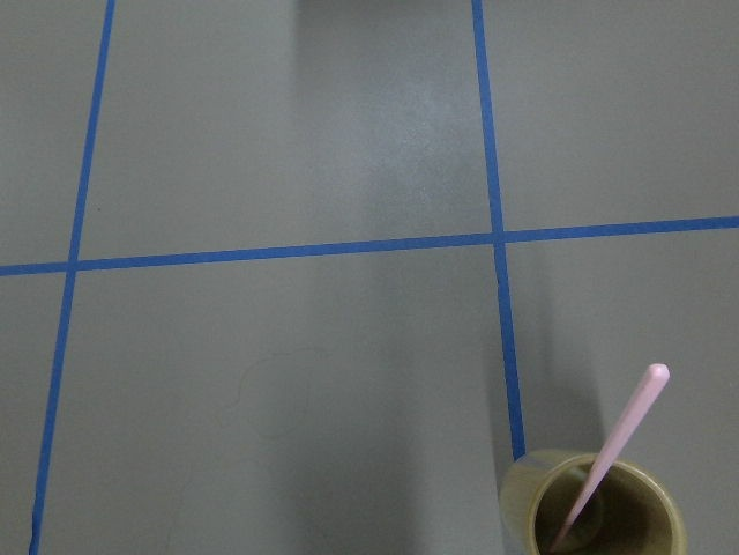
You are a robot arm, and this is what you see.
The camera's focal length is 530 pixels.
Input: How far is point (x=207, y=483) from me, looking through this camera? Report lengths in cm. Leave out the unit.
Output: 44
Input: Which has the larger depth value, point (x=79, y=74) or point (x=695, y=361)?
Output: point (x=79, y=74)
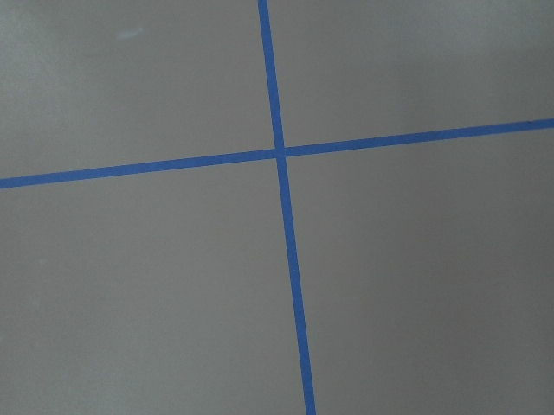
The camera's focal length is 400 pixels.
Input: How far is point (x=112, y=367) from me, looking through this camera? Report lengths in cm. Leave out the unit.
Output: 40
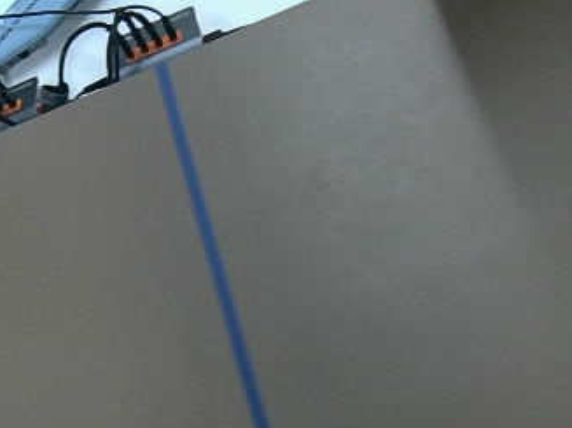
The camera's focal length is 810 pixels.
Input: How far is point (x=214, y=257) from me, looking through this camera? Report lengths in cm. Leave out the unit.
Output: 60
